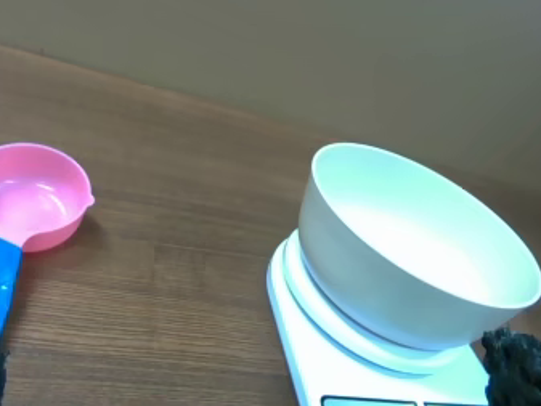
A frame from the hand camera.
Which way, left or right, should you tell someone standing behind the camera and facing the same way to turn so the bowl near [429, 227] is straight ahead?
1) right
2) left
1

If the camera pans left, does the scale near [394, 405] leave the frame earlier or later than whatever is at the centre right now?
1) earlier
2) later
1

